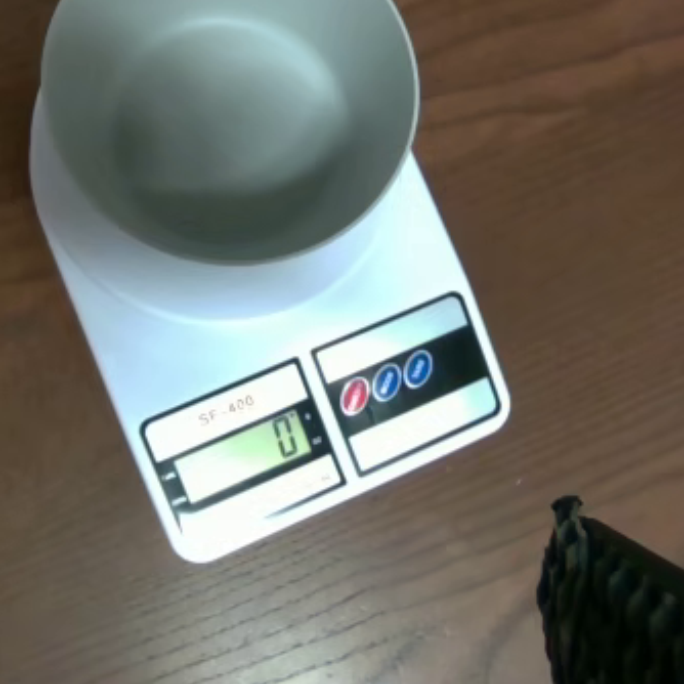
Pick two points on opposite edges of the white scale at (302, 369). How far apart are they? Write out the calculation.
Real span ≈ 15.0 cm
Opposite edges: (91, 345), (436, 208)
Span in the image = sqrt((436 - 91)^2 + (345 - 208)^2) = 371 px
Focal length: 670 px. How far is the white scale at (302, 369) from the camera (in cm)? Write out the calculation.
Distance = focal length * real span / span in the image = 670 * 15.0 / 371 = 27.1 cm
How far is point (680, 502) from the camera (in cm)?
29.8
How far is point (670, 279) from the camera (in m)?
0.310
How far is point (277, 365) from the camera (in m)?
0.263
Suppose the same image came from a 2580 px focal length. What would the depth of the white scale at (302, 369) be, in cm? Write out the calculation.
Distance = focal length * real span / span in the image = 2580 * 15.0 / 371 = 104.3 cm
